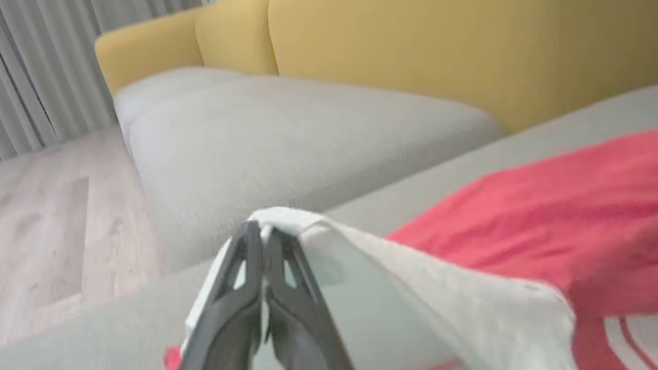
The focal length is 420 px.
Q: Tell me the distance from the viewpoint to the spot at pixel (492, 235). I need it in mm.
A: 272
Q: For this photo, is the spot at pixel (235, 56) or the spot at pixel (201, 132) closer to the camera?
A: spot at pixel (201, 132)
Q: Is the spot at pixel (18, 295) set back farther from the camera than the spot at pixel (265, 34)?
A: nope
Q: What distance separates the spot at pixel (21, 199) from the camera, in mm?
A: 1879
